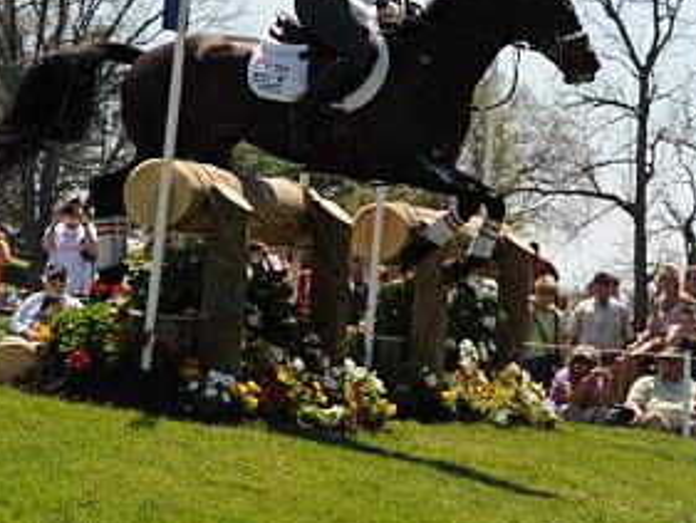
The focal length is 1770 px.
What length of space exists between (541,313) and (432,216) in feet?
17.2

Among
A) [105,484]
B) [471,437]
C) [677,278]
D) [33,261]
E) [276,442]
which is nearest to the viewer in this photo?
[105,484]

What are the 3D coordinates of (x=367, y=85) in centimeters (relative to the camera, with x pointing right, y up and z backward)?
(14, 122, -1222)

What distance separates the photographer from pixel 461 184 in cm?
1220

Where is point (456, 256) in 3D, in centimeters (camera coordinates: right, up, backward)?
(87, 4, -1419)

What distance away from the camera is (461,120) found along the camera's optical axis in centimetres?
1259

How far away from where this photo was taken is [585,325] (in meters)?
18.5

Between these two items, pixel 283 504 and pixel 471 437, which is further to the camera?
pixel 471 437

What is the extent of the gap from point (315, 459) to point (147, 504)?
2.00 metres

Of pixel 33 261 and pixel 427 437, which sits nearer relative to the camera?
pixel 427 437

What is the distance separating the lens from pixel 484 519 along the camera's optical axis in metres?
10.4

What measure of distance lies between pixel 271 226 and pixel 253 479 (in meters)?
3.22

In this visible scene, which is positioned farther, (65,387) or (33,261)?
(33,261)

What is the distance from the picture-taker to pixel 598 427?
16573mm

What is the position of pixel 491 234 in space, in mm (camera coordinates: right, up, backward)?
(1005, 192, -12417)

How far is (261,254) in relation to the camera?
17457mm

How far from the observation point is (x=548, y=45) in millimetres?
12950

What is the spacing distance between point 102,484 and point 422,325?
5448 mm

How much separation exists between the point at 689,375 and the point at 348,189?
24462 millimetres

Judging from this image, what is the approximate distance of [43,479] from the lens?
29.9 feet

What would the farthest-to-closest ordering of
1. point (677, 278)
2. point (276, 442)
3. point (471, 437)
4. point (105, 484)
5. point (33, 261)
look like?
point (33, 261)
point (677, 278)
point (471, 437)
point (276, 442)
point (105, 484)

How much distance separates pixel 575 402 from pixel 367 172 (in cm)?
620

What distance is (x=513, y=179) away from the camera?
44814 mm
